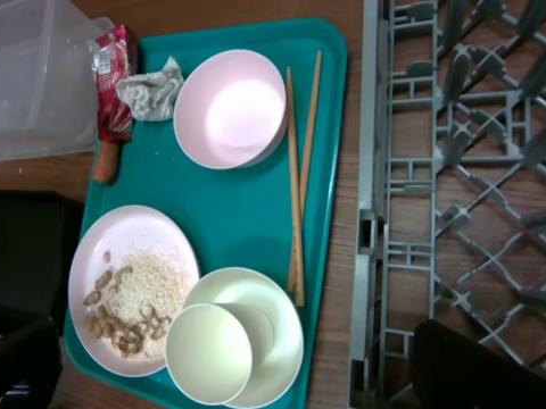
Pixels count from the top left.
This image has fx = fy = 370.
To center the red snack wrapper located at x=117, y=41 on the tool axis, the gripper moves 14.3 centimetres left and 6.5 centimetres up.
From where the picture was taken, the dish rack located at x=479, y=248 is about 27.9 centimetres away.
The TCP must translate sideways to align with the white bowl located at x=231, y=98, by 0.5 centimetres left.
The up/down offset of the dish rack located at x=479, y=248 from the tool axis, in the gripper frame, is 7.6 centimetres down.
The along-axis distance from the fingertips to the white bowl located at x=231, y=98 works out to 32.9 centimetres.
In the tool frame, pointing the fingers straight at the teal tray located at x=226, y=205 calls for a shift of 1.0 centimetres left and 9.4 centimetres down.
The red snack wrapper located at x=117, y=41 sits 43.8 centimetres from the gripper's fingertips.
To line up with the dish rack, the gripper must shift right.
